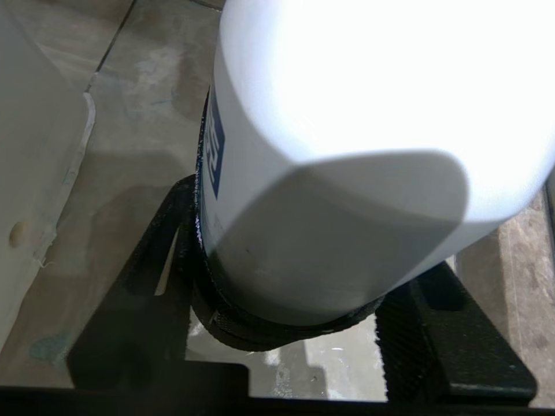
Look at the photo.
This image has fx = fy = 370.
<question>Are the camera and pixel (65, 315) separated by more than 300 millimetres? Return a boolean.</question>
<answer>false</answer>
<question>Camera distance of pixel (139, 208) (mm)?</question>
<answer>approx. 266 millimetres</answer>
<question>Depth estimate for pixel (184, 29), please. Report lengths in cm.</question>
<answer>approx. 34.4 centimetres</answer>
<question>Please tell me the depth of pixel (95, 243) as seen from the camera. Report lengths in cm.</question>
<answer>approx. 24.7 centimetres</answer>
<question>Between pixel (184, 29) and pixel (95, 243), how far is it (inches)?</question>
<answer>approx. 8.7 inches</answer>
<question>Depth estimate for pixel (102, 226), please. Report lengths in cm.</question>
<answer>approx. 25.3 centimetres</answer>
